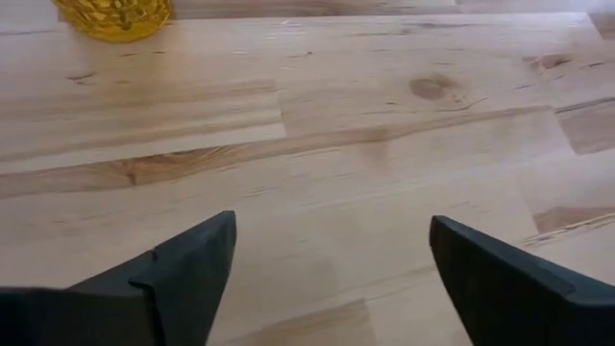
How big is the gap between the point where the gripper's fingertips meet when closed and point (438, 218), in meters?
0.034

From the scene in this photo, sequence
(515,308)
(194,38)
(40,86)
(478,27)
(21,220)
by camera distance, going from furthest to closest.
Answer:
(478,27), (194,38), (40,86), (21,220), (515,308)

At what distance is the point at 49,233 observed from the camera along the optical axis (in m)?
0.137

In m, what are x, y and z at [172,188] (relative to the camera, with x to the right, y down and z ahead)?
(-0.069, 0.007, 0.155)

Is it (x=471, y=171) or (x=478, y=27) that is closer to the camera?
(x=471, y=171)

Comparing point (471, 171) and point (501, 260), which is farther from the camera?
point (471, 171)

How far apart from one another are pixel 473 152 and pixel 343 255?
0.378ft

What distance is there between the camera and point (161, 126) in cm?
16.5

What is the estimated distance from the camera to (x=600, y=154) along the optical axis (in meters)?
0.231

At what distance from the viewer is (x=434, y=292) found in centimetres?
16.8

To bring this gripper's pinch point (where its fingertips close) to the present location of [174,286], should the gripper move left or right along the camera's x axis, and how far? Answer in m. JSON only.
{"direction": "left", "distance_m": 0.039}

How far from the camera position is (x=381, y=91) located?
20.5 cm

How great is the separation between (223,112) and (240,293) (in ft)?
0.317

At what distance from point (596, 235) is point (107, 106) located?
0.310 metres

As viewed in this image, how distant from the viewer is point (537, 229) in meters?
0.197

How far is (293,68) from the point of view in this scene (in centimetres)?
19.6

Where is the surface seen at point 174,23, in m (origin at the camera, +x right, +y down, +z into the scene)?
(-0.082, -0.092, 0.187)

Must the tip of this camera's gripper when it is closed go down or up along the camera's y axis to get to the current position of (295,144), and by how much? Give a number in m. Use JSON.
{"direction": "up", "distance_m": 0.037}

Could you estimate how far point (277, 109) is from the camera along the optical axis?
18.4 cm

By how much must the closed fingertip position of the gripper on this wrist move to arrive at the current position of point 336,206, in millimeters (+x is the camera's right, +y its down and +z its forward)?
(5, -2, 62)

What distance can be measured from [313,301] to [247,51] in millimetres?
150

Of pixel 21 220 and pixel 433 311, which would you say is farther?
pixel 433 311

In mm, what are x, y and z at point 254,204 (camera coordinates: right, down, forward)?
(-29, 15, 162)

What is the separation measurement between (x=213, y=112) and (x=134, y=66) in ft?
0.168

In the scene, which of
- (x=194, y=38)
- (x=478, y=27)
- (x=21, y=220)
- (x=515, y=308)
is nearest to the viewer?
(x=515, y=308)

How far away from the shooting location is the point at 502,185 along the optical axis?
20.2cm

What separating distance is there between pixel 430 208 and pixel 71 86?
208 millimetres
